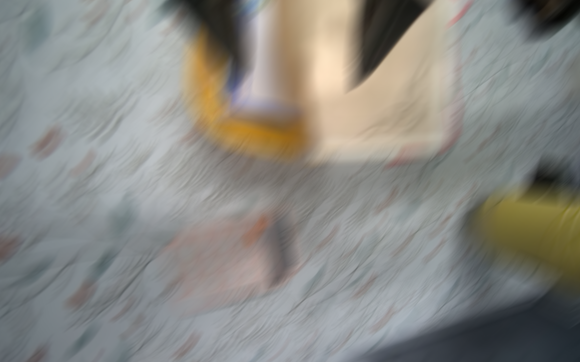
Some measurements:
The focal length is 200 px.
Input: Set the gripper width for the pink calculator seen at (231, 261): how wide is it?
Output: 8.8cm
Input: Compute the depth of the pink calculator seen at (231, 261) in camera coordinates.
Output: 24.9cm
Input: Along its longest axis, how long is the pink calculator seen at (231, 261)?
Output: 14.3cm
